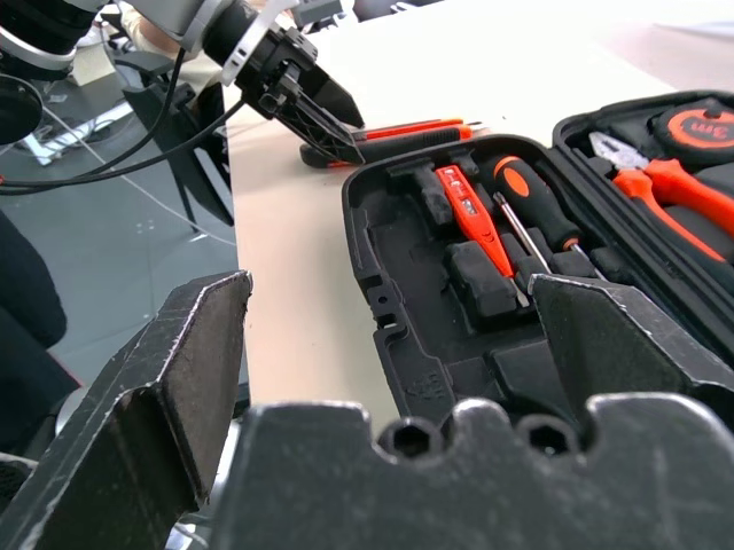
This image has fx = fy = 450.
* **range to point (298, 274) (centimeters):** 29.0
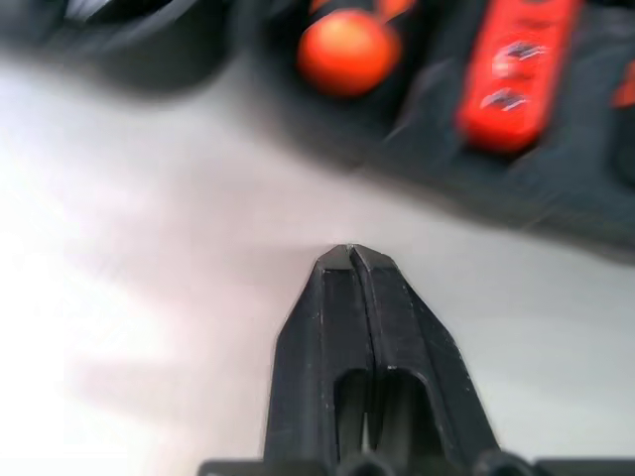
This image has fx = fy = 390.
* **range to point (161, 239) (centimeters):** 10.4
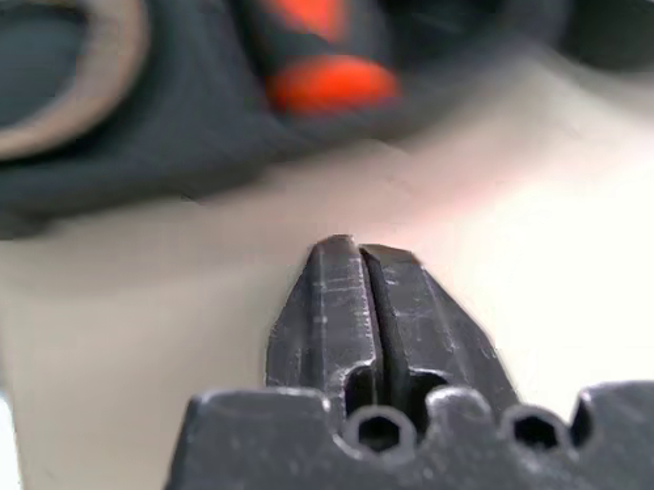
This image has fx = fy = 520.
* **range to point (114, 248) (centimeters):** 10.5
